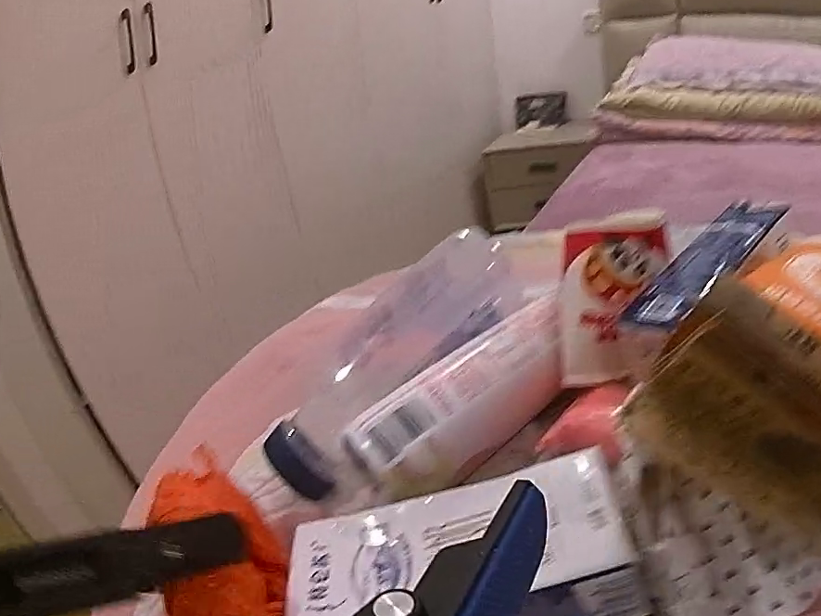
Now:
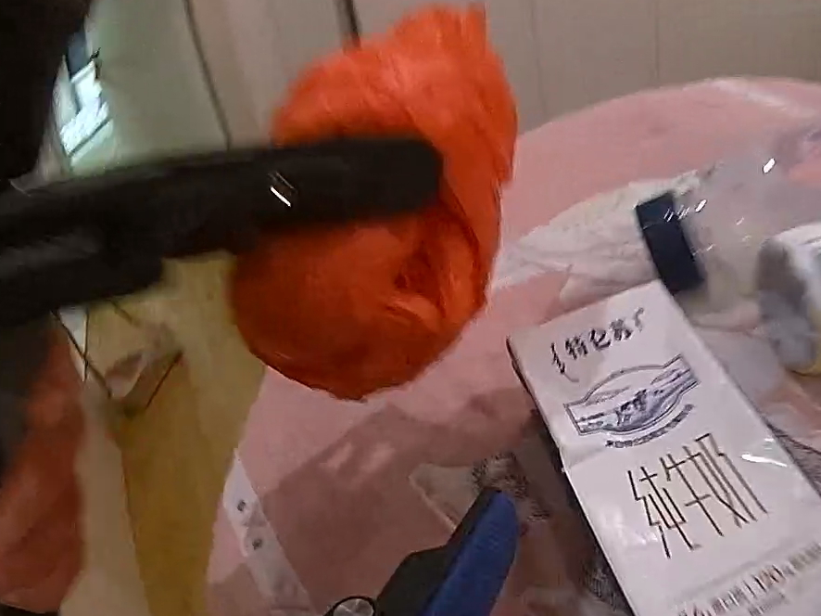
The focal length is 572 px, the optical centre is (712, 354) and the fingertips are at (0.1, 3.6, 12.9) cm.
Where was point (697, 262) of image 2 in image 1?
[316, 472]
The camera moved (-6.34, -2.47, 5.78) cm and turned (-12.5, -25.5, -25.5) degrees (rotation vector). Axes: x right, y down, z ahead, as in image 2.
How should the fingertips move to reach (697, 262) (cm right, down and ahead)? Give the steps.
In image 1: (316, 472)
Lens distortion: too large to triangulate
Estimated depth: about 20.7 cm
Right of the camera = (x - centre x) * depth / focal length = (697 - 712) * 20.7 / 572 = -0.5 cm
Down from the camera = (y - centre y) * depth / focal length = (262 - 354) * 20.7 / 572 = -3.3 cm
Offset = (right, down, depth) - fingertips = (-0.5, -3.3, 20.7) - (0.1, 3.6, 12.9) = (-0.6, -6.9, 7.8) cm
If I closed now, would that point be between the fingertips? no
